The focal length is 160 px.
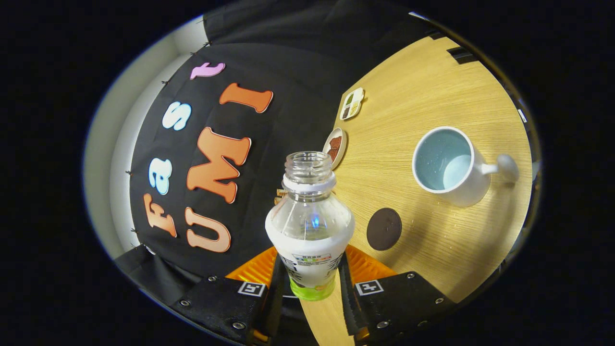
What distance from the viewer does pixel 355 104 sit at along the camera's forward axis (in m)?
0.62

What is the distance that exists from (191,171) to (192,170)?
1.1cm

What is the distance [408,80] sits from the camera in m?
0.34

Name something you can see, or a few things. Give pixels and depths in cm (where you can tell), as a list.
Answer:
- clear plastic bottle [310,216]
- dark round coaster [383,228]: 30.6 cm
- wooden table [432,96]
- white cup [449,165]

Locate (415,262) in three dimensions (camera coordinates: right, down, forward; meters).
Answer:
(0.184, 0.169, 0.195)

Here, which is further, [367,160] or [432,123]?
[367,160]

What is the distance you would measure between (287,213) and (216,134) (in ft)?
2.69

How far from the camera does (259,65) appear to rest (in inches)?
28.27

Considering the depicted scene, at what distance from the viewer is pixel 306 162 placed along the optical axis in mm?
86

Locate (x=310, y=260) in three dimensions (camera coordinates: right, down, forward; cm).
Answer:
(-0.1, 5.8, 8.6)

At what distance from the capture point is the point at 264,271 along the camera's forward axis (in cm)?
9.2

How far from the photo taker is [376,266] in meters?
0.09

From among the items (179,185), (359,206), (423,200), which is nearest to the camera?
(423,200)

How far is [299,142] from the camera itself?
0.79 metres

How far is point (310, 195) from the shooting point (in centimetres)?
8.7

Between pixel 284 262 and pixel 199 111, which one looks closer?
pixel 284 262

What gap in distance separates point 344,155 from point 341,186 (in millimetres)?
145

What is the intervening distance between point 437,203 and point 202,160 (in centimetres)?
93.5
